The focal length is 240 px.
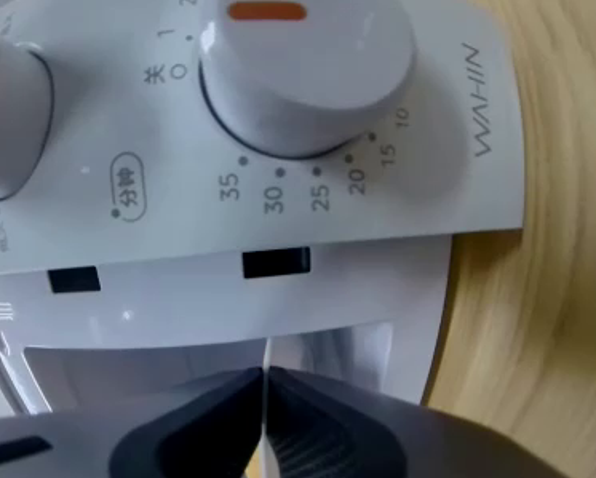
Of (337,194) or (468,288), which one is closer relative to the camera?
(337,194)

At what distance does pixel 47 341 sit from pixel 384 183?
145mm

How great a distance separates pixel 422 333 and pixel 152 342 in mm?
124

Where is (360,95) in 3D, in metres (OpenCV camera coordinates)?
(0.013, -0.028, 0.044)

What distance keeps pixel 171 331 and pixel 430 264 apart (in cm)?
11.3

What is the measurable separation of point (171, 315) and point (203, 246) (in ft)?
0.150

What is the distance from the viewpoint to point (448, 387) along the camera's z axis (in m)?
0.124

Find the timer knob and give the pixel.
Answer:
(301,42)

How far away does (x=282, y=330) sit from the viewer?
0.302ft

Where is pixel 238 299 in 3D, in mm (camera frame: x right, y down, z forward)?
(-22, 23, 86)

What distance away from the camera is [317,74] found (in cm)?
4.2

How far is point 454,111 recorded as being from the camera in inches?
2.30

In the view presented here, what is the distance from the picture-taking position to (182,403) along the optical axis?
0.193ft

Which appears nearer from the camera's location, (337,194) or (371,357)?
(337,194)

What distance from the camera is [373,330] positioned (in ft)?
0.394

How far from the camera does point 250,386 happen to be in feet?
0.293

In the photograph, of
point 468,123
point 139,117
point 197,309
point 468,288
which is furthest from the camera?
point 468,288

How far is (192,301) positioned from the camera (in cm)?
8.2
